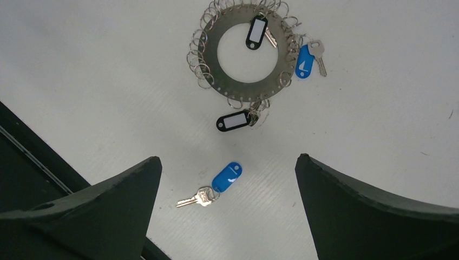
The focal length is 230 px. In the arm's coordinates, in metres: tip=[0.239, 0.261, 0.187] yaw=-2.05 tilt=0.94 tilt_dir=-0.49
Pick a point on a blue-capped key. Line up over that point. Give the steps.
Blue-capped key: at (228, 175)
Spot straight below the gripper: (227, 152)
Error right in the image ≈ 0.000 m
Error up in the image ≈ -0.031 m
Image right, in the arm's axes = (cos(yaw), sin(yaw)) = (cos(-2.05), sin(-2.05)) = (-0.461, -0.887)
Image up, in the arm's axes = (-sin(yaw), cos(yaw)) = (0.887, -0.461)
Move = error right · image right + error up · image up = 0.000 · (-0.461, -0.887) + (-0.031) · (0.887, -0.461) = (-0.027, 0.014) m
New position = tip + move = (0.239, 0.261) + (-0.027, 0.014) = (0.212, 0.275) m
Distance to move = √((-0.027)² + 0.014²) = 0.030 m
Lined up before the move (within 0.02 m)? 0.030 ≥ 0.02, so no
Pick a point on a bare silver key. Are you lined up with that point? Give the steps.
Bare silver key: at (316, 48)
Spot straight below the gripper: (227, 152)
Error right in the image ≈ 0.126 m
Error up in the image ≈ 0.146 m
Image right, in the arm's axes = (cos(yaw), sin(yaw)) = (cos(-2.05), sin(-2.05)) = (-0.461, -0.887)
Image up, in the arm's axes = (-sin(yaw), cos(yaw)) = (0.887, -0.461)
Move = error right · image right + error up · image up = 0.126 · (-0.461, -0.887) + 0.146 · (0.887, -0.461) = (0.071, -0.179) m
New position = tip + move = (0.239, 0.261) + (0.071, -0.179) = (0.310, 0.082) m
Distance to move = √(0.071² + (-0.179)²) = 0.193 m
Lined up (within 0.02 m)? 0.193 ≥ 0.02, so no
